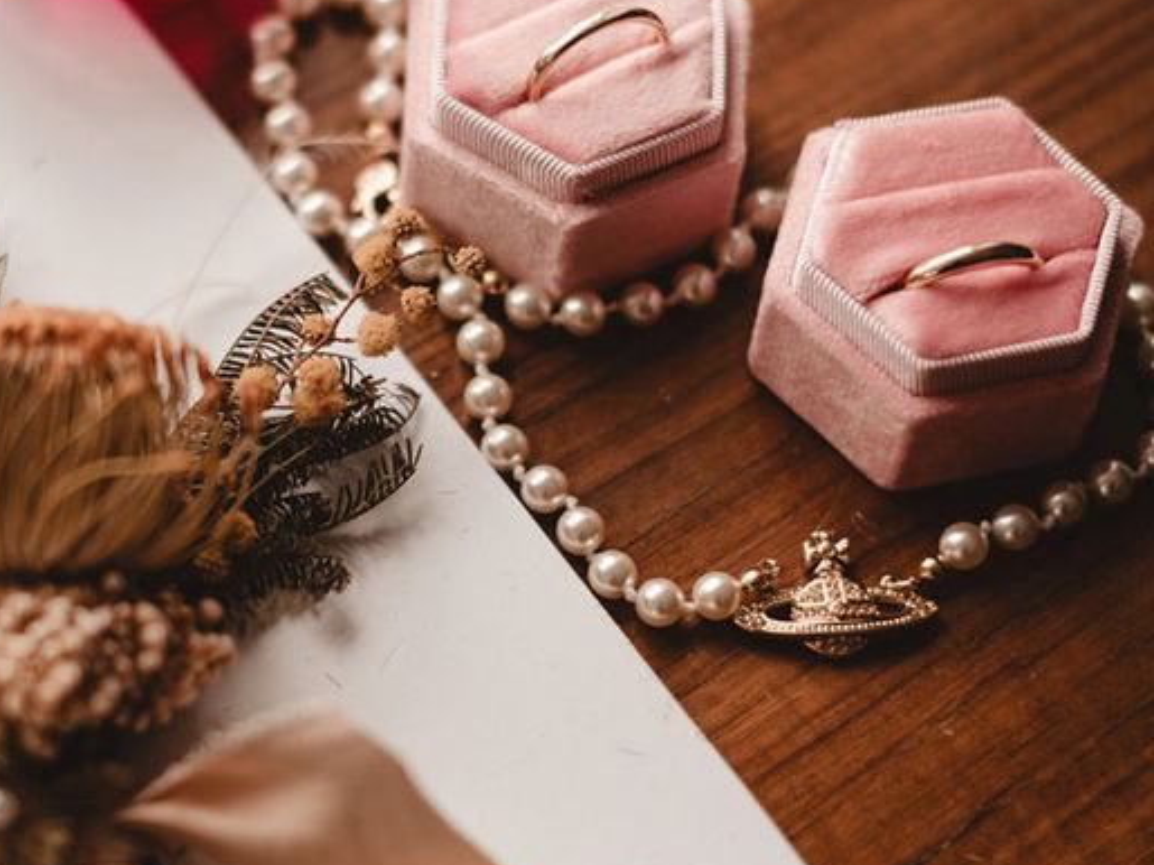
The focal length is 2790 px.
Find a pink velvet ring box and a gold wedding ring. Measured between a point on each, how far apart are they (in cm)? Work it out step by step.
Pink velvet ring box: at (955, 328), depth ≈ 38.3 cm
Gold wedding ring: at (969, 263), depth ≈ 38.1 cm
Difference across the image ≈ 0.9 cm
Depth difference = 38.3 - 38.1 = 0.2 cm
Distance = √(difference across the image² + depth difference²) = √(0.9² + 0.2²) = 0.9 cm
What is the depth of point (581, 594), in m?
0.40
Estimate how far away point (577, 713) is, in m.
0.39
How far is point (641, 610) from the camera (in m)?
0.40
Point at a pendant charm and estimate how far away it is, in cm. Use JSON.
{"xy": [830, 601], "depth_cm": 39.7}
